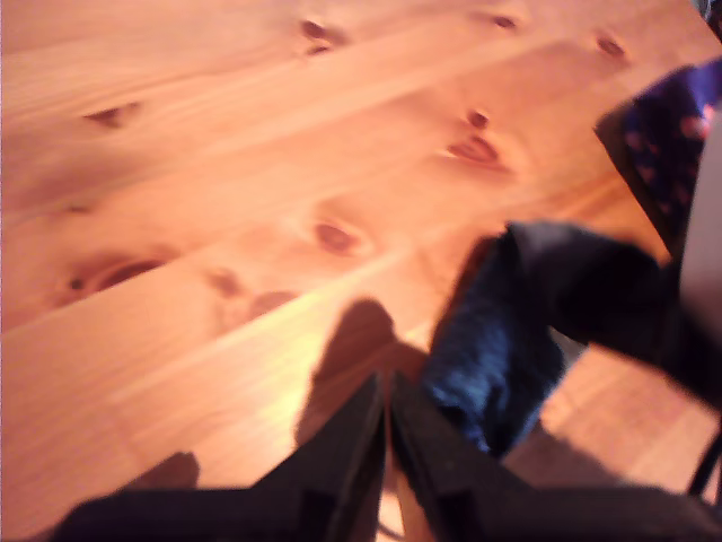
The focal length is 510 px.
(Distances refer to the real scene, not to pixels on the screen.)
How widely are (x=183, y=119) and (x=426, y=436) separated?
260 millimetres

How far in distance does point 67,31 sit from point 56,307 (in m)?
0.161

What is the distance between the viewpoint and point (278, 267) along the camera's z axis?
28.3 centimetres

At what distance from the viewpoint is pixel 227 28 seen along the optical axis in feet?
1.057

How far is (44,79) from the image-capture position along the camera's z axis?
0.273 m

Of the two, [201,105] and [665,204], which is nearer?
[201,105]

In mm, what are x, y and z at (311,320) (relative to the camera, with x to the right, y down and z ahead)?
(-34, 22, 280)

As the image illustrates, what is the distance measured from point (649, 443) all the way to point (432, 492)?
0.308 metres

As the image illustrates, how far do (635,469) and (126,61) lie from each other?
388 mm

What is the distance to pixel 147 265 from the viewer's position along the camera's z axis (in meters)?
0.260

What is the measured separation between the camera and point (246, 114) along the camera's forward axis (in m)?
0.307

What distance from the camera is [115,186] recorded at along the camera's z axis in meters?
0.268

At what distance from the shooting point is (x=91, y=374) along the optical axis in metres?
0.237

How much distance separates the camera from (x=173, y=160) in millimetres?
283

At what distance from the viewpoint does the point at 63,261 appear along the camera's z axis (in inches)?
9.76

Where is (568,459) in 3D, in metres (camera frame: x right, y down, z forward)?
(0.115, 0.106, 0.304)

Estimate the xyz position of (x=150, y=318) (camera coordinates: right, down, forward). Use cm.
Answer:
(-11.0, 1.9, 25.3)

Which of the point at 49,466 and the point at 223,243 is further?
the point at 223,243

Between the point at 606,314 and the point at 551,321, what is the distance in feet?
0.117

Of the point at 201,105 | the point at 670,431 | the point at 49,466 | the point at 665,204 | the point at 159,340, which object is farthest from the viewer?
the point at 665,204

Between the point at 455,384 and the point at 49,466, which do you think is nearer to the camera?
the point at 49,466

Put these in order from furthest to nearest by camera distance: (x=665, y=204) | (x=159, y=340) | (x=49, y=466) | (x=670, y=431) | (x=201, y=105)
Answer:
(x=665, y=204) → (x=670, y=431) → (x=201, y=105) → (x=159, y=340) → (x=49, y=466)

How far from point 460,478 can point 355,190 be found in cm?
25.2
